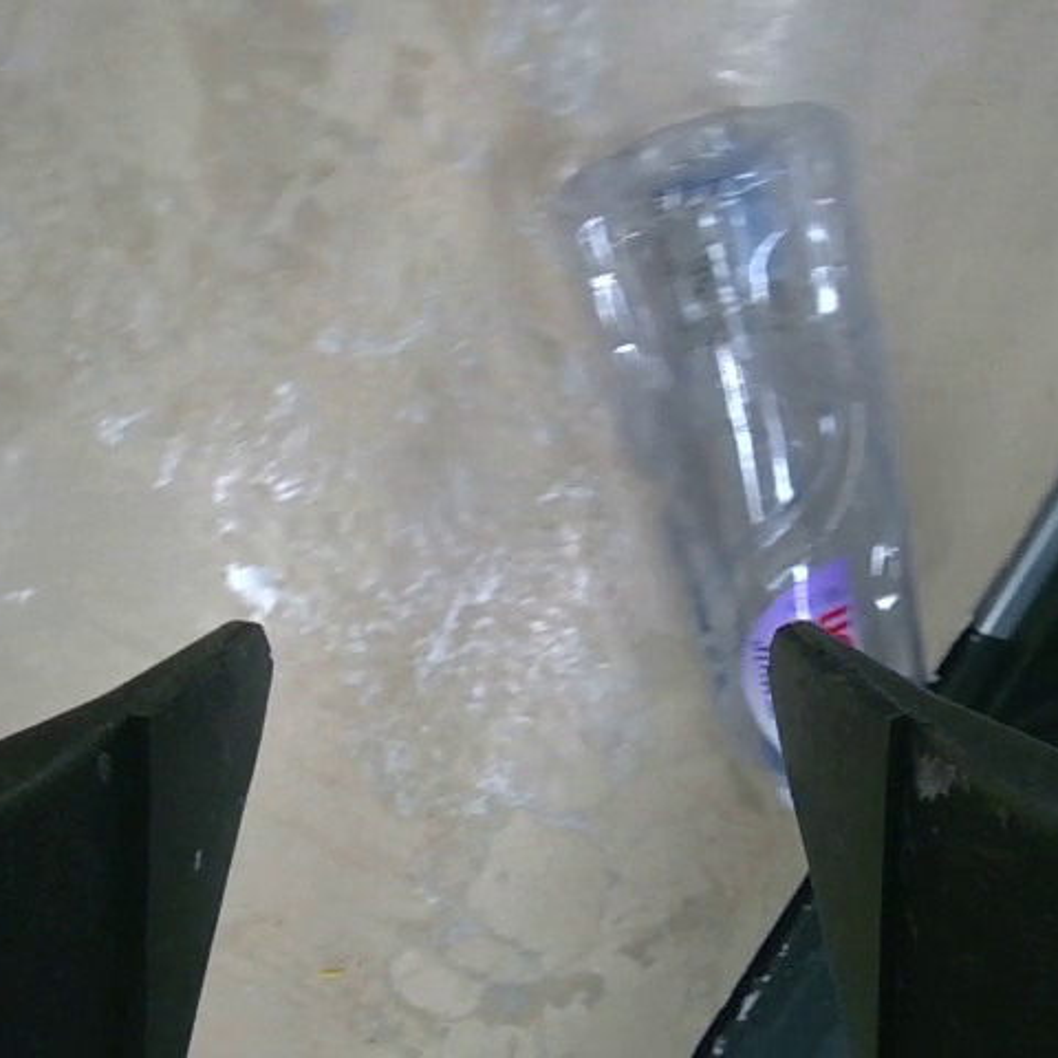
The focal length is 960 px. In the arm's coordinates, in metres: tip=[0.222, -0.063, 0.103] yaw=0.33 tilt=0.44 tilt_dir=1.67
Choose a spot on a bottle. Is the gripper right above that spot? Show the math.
Bottle: pixel (708, 230)
Spot straight below the gripper: (480, 434)
Gap right in the image ≈ 0.052 m
Gap up in the image ≈ 0.048 m
Image right, in the arm's axes = (cos(yaw), sin(yaw)) = (cos(0.33), sin(0.33)) = (0.946, 0.324)
Image up, in the arm's axes = (-sin(yaw), cos(yaw)) = (-0.324, 0.946)
Move = gap right * image right + gap up * image up = 0.052 * (0.946, 0.324) + 0.048 * (-0.324, 0.946) = (0.034, 0.062) m
Goal = tip + move = (0.222, -0.063) + (0.034, 0.062) = (0.256, -0.001) m
Length of the move = sqrt(0.034^2 + 0.062^2) = 0.071 m
Lined up (within 0.02 m)? 0.071 >= 0.02, so no
